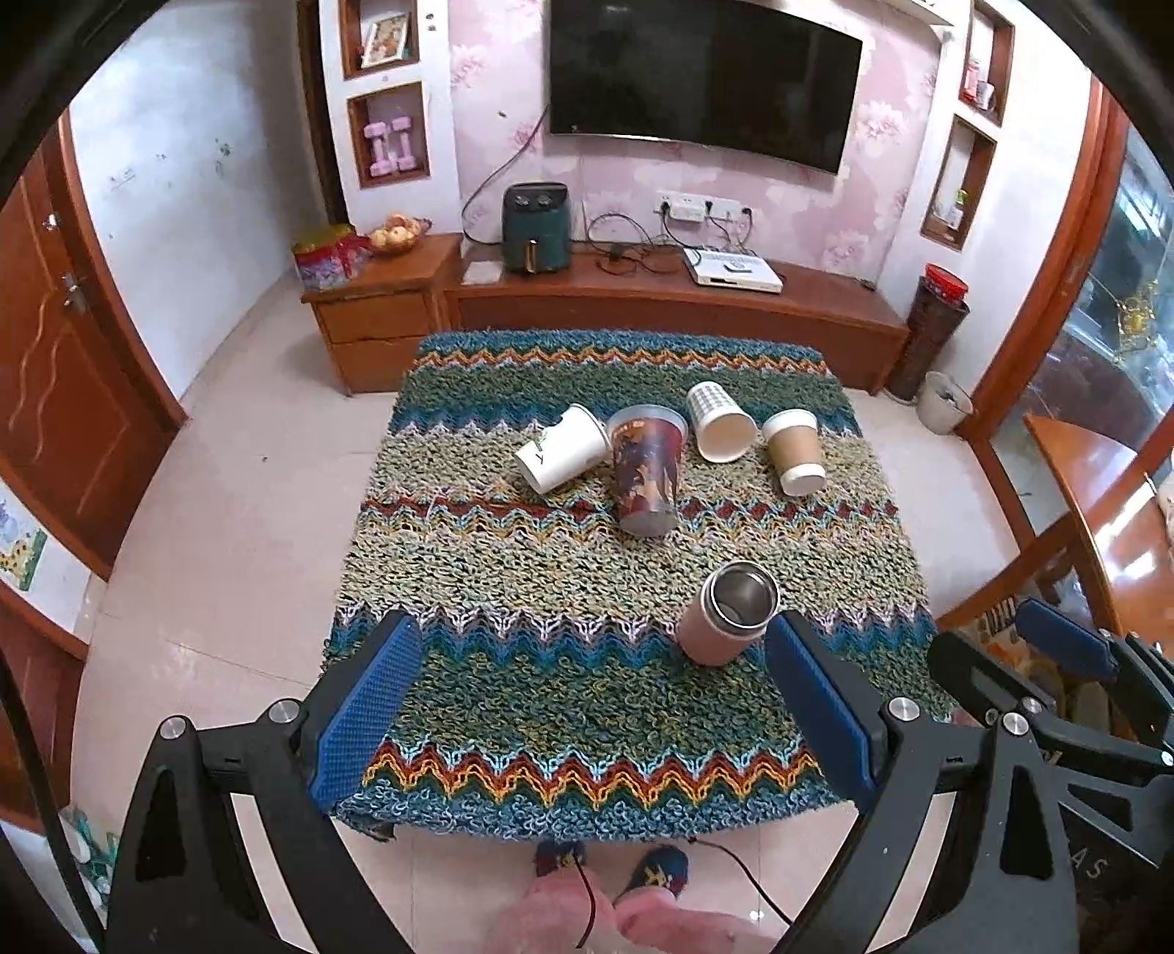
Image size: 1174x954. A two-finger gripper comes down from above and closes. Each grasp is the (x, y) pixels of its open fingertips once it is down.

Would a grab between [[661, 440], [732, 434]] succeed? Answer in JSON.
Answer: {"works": false, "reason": "finger_hits_object"}

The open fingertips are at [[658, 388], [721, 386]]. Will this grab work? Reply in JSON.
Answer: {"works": false, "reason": "misses"}

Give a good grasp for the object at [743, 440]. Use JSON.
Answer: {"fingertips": [[688, 428], [762, 432]]}

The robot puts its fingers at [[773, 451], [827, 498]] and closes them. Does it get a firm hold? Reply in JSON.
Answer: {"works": false, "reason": "finger_hits_object"}

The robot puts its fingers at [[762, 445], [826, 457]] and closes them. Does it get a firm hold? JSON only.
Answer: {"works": true}

